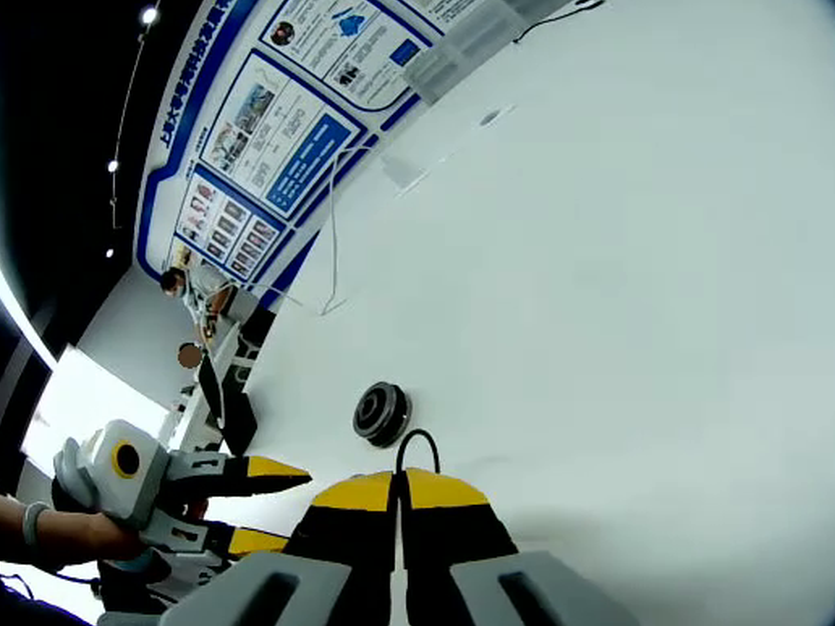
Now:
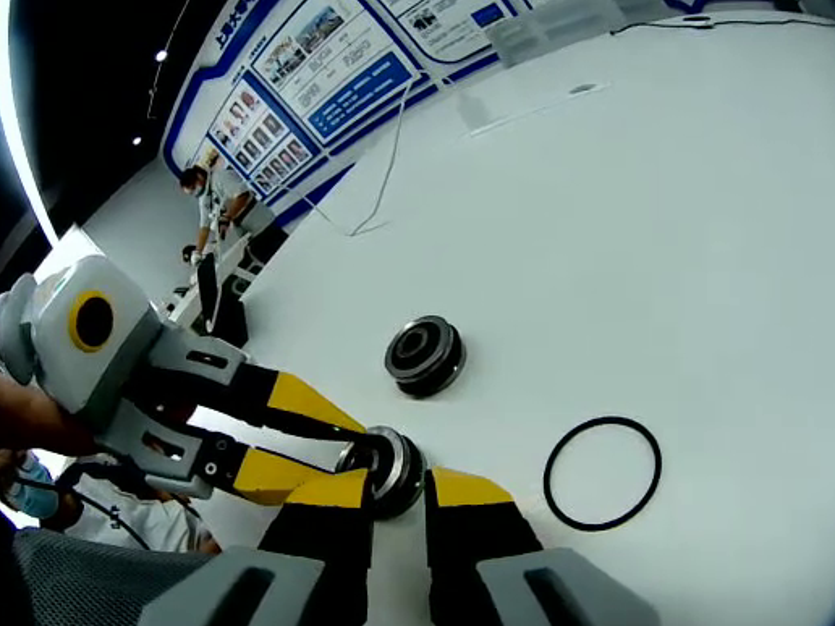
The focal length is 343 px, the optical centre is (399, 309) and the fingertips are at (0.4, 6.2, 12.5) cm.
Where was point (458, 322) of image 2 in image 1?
[405, 379]
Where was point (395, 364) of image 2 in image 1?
[360, 426]
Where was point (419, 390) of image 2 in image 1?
[382, 441]
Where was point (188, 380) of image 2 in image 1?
[197, 480]
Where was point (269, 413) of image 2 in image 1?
[253, 483]
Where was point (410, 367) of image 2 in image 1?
[369, 426]
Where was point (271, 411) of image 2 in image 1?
[253, 481]
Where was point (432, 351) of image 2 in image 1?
[382, 410]
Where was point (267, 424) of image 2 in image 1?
[255, 492]
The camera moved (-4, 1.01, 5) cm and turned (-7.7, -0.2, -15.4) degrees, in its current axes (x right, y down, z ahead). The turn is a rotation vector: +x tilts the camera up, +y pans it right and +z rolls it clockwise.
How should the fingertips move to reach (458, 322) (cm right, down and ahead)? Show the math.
In image 1: (405, 379)
Lens distortion: small
With the camera's turn undone = (405, 379) rotated by (7.7, 0.2, 15.4) degrees = (394, 332)
Disparity in x = 394 - 458 = -64 px
Pixels from centre = 394 - 399 = -5 px
Depth = (focal length * move right - pixels from centre * move ahead) / disparity = (343 * (-4) - (-5) * 5) / (-64) = (-1372 - (-25)) / (-64) = -1347 / (-64) = 21.0 cm
Right of the camera = (x - centre x) * depth / focal length = (458 - 399) * 21.0 / 343 = 3.6 cm
Down from the camera = (y - centre y) * depth / focal length = (322 - 309) * 21.0 / 343 = 0.8 cm
Offset = (right, down, depth) - fingertips = (3.6, 0.8, 21.0) - (0.4, 6.2, 12.5) = (3.2, -5.4, 8.5) cm
Between the fingers? no
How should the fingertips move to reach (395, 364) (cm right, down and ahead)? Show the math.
In image 1: (360, 426)
Lens distortion: too large to triangulate
Depth ~ 18.1 cm
Right of the camera = (x - centre x) * depth / focal length = (395 - 399) * 18.1 / 343 = -0.2 cm
Down from the camera = (y - centre y) * depth / focal length = (364 - 309) * 18.1 / 343 = 2.9 cm
Offset = (right, down, depth) - fingertips = (-0.2, 2.9, 18.1) - (0.4, 6.2, 12.5) = (-0.6, -3.3, 5.6) cm
Between the fingers? no
